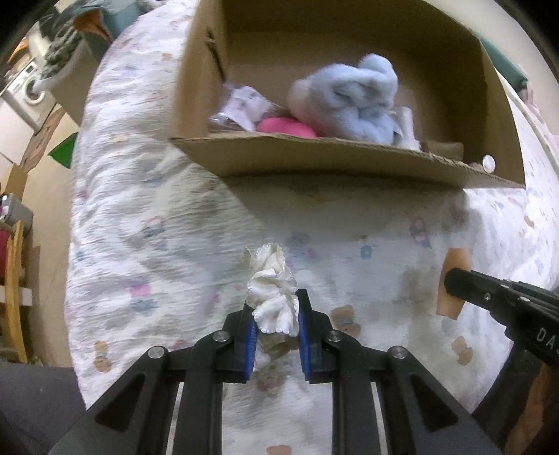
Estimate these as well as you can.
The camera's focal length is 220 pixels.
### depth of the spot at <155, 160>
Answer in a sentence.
Looking through the camera, the spot at <155, 160> is about 171 mm away.

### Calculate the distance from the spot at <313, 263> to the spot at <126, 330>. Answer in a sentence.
Measured point to point, the spot at <313, 263> and the spot at <126, 330> are 154 mm apart.

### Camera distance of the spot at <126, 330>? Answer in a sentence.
Looking through the camera, the spot at <126, 330> is about 126 mm away.

